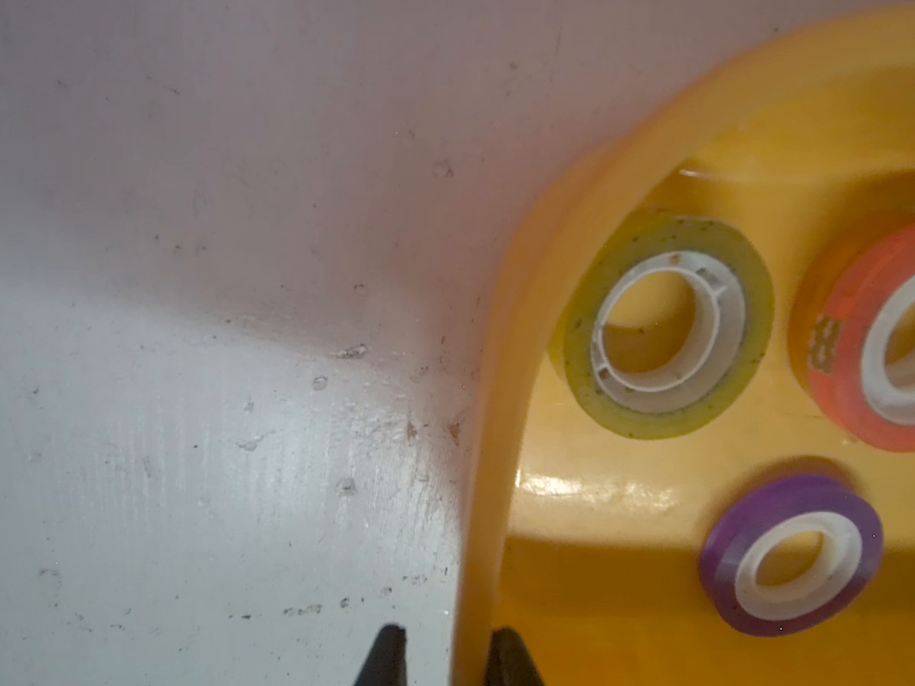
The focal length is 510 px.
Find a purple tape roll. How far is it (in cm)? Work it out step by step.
Position in the image: (801, 503)
Edges: (713, 601), (870, 506)
Span in pixels = √((870 − 713)² + (601 − 506)²) = 184 px
Actual span ≈ 5.3 cm
Depth = focal length × actual span ÷ span in pixels = 510 × 5.3 ÷ 184 = 14.7 cm
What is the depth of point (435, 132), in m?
0.115
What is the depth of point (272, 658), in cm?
16.6
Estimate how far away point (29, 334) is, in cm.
12.4
